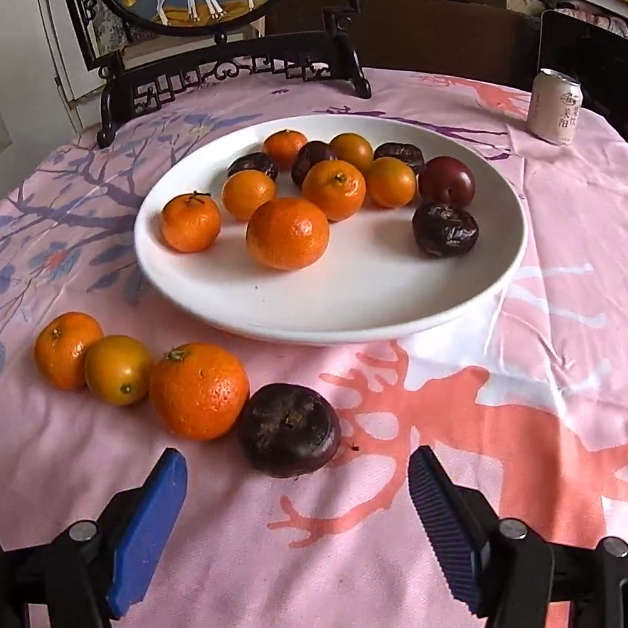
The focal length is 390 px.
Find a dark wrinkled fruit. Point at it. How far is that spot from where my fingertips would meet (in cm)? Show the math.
Where the fingertips would meet: pixel (303, 460), depth ~ 12.9 cm
Dark wrinkled fruit: pixel (290, 427), depth ~ 15.0 cm
Forward = object depth - fingertip depth = 15.0 - 12.9 = 2.1 cm
Right of the fingertips ~ -0.5 cm
Down from the fingertips ~ -0.8 cm
Total distance = sqrt(forward**2 + right**2 + down**2) = sqrt(2.1**2 + (-0.5)**2 + (-0.8)**2) = 2.3 cm
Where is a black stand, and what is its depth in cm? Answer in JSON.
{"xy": [307, 54], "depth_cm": 43.6}
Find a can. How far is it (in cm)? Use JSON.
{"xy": [557, 94], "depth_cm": 28.9}
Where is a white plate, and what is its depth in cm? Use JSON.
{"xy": [373, 289], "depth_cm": 20.9}
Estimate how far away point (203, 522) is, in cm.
14.9
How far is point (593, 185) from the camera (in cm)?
26.9
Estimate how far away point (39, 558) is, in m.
0.07
